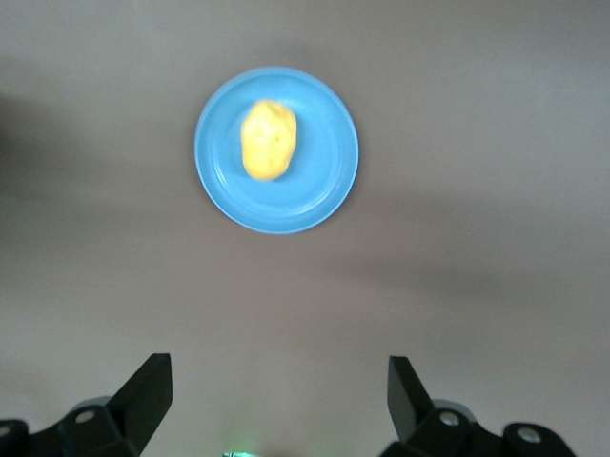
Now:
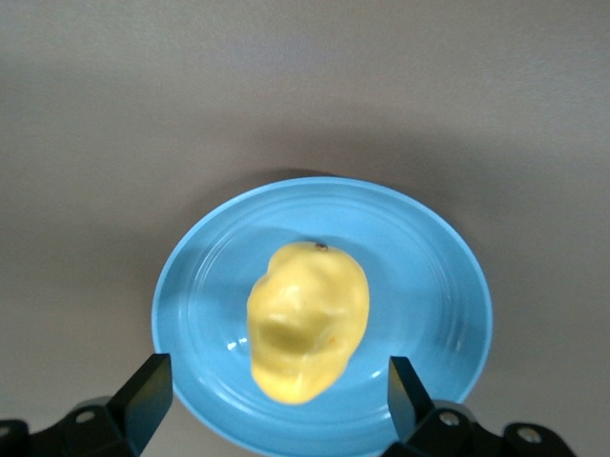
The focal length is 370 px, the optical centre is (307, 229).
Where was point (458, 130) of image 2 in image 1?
[341, 52]
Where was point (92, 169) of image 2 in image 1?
[168, 71]
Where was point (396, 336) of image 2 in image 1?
[318, 163]
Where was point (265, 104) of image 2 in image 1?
[250, 38]
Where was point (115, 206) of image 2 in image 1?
[177, 90]
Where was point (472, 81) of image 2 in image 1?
[345, 28]
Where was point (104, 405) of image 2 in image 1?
on the gripper
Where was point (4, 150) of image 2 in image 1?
[126, 61]
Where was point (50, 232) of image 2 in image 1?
[143, 104]
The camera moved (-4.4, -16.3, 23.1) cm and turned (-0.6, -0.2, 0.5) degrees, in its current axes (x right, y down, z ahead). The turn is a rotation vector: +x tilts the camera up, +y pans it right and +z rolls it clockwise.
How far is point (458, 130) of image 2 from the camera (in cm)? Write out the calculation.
In image 1: (341, 52)
Lens distortion: small
Without the rotation = (341, 52) rotated by (0.6, 0.2, -0.5) degrees = (341, 47)
Shift in x = 341 - 458 = -117 px
Pixels from centre = 341 - 307 = 34 px
Depth = (focal length * move right - pixels from centre * move ahead) / shift = (370 * (-4.4) - 34 * 23.1) / (-117) = (-1628 - 785.4) / (-117) = -2413.4 / (-117) = 20.6 cm
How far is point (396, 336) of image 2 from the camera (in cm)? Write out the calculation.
In image 1: (318, 163)
Lens distortion: small
Without the rotation = (318, 163) rotated by (0.6, 0.2, -0.5) degrees = (319, 159)
Shift in y = 159 - 336 = -177 px
Pixels from centre = 159 - 229 = -70 px
Depth = (focal length * move down - pixels from centre * move ahead) / shift = (370 * (-16.3) - (-70) * 23.1) / (-177) = (-6031 - (-1617)) / (-177) = -4414 / (-177) = 24.9 cm
